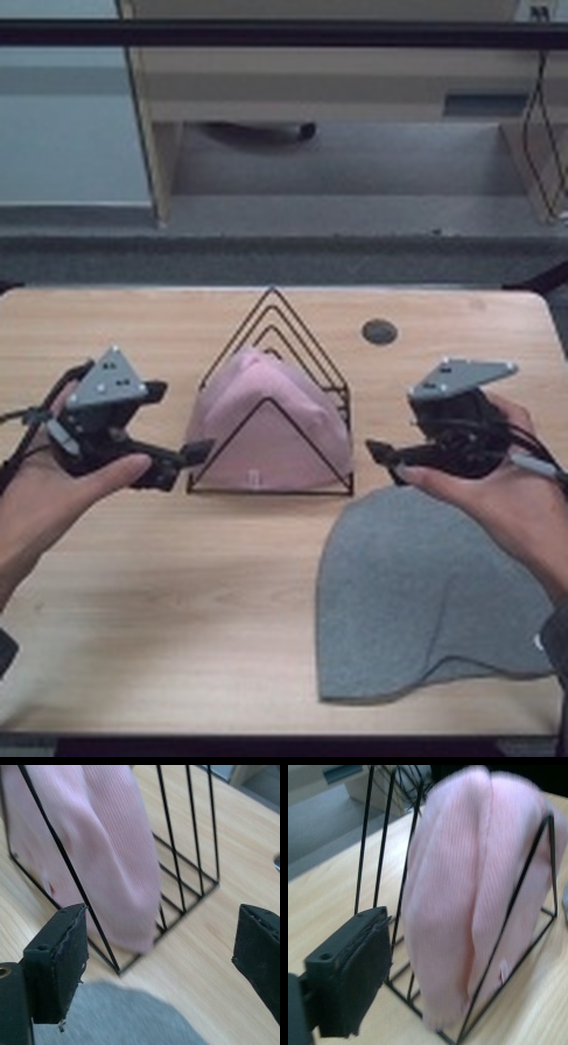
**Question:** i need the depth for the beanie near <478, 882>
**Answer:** 5.2in

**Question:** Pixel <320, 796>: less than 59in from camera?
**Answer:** Nope

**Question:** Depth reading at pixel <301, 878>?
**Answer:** 16.3in

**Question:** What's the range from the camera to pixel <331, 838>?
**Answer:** 62.5in

